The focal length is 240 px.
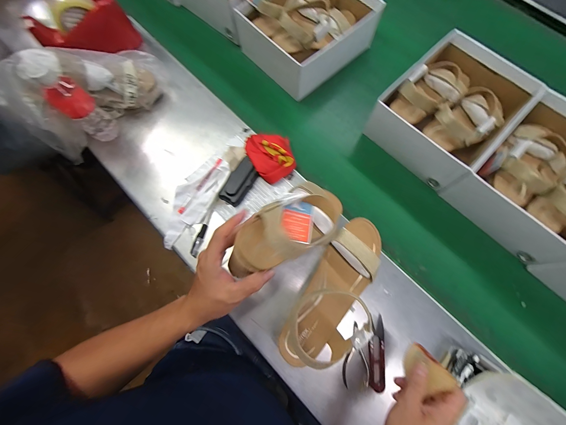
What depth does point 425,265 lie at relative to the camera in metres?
0.48

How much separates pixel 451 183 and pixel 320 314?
0.37 metres

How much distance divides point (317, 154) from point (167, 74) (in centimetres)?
40.8

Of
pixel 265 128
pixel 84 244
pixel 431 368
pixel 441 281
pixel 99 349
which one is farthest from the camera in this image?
pixel 84 244

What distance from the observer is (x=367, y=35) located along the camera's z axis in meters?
0.58

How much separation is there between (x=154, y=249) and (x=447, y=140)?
1763 millimetres

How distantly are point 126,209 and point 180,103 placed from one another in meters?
1.09

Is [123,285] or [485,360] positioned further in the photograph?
[123,285]

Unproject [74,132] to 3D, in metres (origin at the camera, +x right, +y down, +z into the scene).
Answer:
(-0.442, -0.170, 0.512)

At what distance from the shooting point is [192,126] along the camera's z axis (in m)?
0.57

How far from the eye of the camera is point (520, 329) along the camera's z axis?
446 mm

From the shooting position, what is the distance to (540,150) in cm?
49.5

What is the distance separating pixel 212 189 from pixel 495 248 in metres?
0.59

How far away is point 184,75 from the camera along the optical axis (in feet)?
1.94

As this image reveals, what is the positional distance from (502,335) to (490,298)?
6.4cm

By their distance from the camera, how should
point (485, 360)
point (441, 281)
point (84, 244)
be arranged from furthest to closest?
point (84, 244) > point (441, 281) > point (485, 360)

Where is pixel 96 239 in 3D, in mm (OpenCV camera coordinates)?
(-1192, 175, 1549)

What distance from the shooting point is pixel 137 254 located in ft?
5.53

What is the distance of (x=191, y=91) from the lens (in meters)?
0.59

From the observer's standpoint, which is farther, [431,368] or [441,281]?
[441,281]

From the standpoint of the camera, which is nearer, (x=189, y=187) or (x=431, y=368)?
(x=431, y=368)

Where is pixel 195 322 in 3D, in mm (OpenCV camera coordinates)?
(-109, 136, 299)

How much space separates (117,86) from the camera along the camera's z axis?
520 mm
